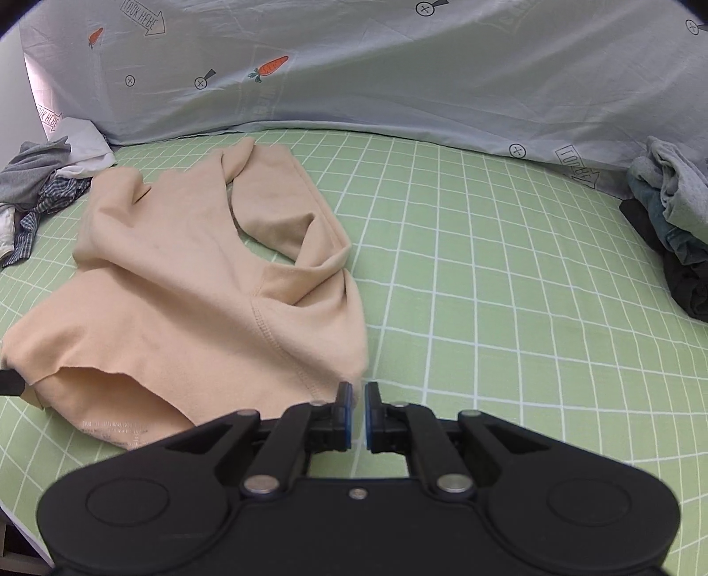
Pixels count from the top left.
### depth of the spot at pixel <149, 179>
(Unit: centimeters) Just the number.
42.0

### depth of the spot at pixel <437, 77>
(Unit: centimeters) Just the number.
42.5

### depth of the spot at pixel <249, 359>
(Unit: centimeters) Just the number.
17.2

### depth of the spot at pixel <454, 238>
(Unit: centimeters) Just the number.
33.3

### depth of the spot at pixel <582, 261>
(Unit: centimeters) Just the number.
32.6

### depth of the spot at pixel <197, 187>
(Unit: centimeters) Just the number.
35.7

